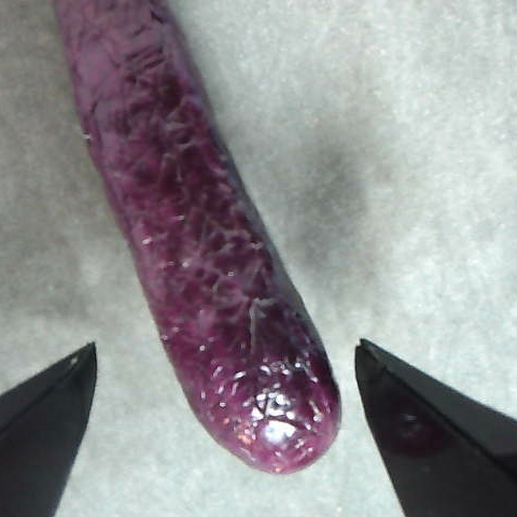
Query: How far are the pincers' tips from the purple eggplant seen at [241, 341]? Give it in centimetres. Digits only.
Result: 1.2
